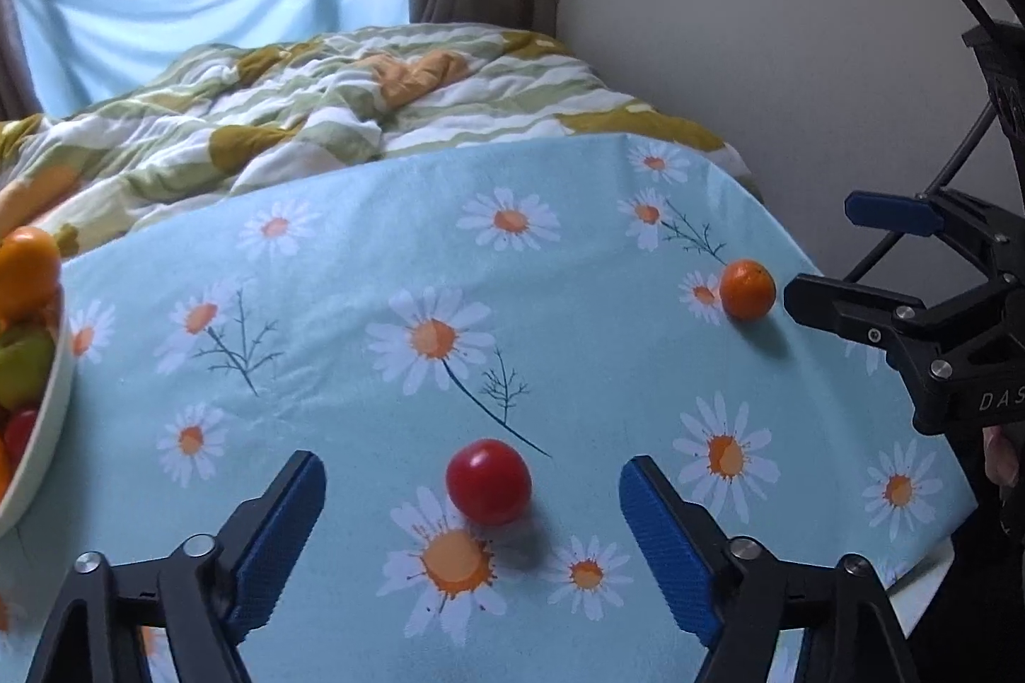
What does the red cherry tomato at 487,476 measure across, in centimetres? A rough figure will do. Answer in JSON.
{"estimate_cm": 3}

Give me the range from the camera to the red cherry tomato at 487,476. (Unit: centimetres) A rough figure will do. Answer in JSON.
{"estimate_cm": 15}

